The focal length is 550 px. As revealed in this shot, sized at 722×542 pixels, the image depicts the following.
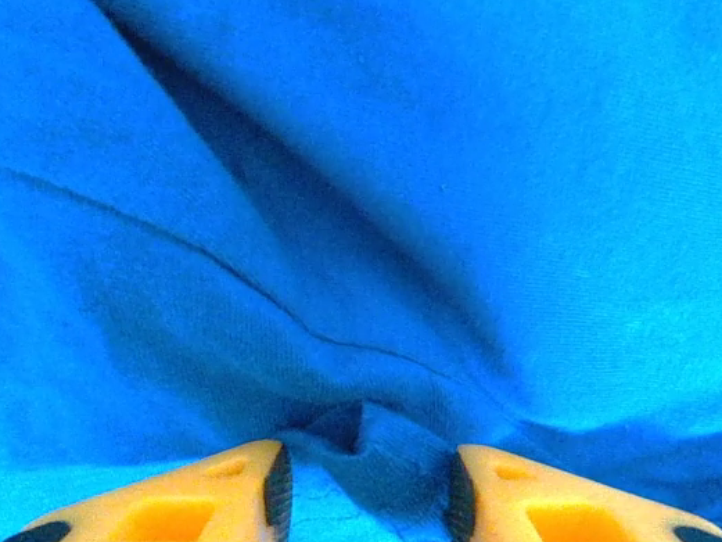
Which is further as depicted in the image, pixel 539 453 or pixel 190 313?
pixel 539 453

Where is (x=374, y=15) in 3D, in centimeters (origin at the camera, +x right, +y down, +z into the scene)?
(0.2, -3.6, 7.7)

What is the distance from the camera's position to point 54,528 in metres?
0.06

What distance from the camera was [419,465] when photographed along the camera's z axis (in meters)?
0.09

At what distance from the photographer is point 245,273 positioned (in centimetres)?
8.2

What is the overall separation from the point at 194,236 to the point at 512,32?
55 millimetres

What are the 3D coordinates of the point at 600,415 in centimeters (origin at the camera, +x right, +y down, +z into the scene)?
(4.5, 2.7, 10.2)

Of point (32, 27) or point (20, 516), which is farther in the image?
point (20, 516)

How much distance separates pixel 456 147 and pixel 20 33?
0.202 ft

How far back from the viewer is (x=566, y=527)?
73 mm

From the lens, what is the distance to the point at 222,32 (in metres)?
0.07

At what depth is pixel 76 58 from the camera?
7.4 cm

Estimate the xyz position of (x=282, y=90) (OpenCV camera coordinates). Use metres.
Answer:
(-0.011, -0.025, 0.077)

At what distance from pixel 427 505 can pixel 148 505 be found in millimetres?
46

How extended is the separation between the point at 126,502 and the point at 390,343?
45mm

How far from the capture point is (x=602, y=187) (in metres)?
0.09

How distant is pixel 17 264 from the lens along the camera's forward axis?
82 mm

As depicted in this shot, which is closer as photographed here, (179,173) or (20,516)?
(179,173)

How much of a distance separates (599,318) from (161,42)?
83 mm

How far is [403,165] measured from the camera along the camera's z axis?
0.08 meters

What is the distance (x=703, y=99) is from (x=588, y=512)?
0.07 metres
